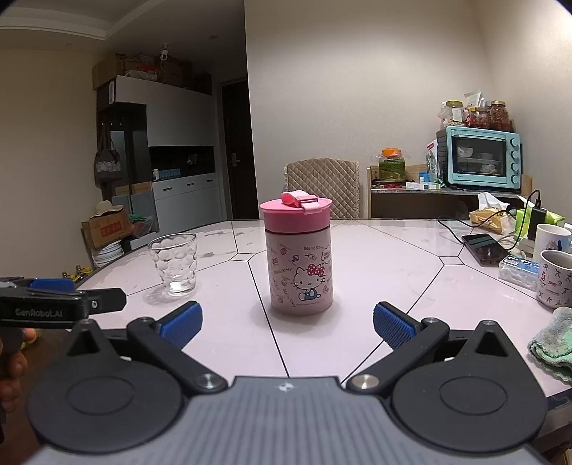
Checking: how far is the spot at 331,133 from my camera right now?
About 1.47 metres
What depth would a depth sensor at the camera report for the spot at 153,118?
About 2.18 metres
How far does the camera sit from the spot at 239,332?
About 0.31 metres
